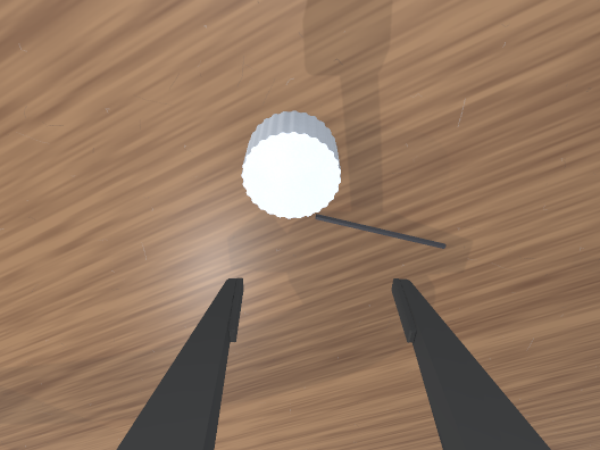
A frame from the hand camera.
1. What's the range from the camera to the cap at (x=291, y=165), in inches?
around 6.4 inches
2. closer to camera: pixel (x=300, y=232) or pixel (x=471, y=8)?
pixel (x=471, y=8)
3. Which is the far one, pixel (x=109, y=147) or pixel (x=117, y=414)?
pixel (x=117, y=414)
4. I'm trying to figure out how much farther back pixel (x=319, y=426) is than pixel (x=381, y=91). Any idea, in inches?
around 6.3 inches
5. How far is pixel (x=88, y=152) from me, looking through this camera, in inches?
around 7.3 inches
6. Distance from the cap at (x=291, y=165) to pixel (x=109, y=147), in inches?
around 3.5 inches
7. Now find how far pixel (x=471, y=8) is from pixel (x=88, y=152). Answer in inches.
around 6.9 inches
